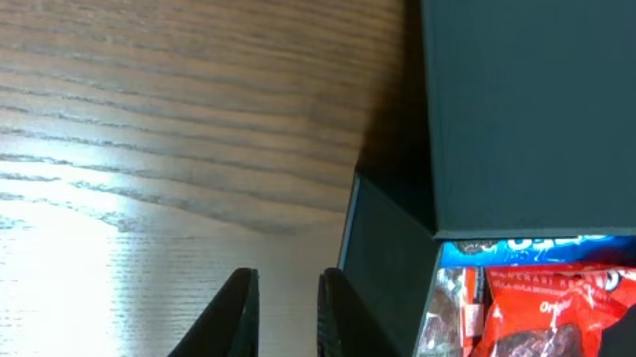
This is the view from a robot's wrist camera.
<question>If the blue Oreo packet at x=606, y=249 swapped spots with whatever lies at the centre of the frame, would the blue Oreo packet at x=606, y=249 head left or right?</question>
<answer>left</answer>
<question>Which side of the image centre has room free of the red packet at x=563, y=301, right or left?</question>
<answer>left</answer>
<question>If the camera wanted to lean toward the blue Oreo packet at x=606, y=249, which way would it lean, left or right?</question>
<answer>right</answer>
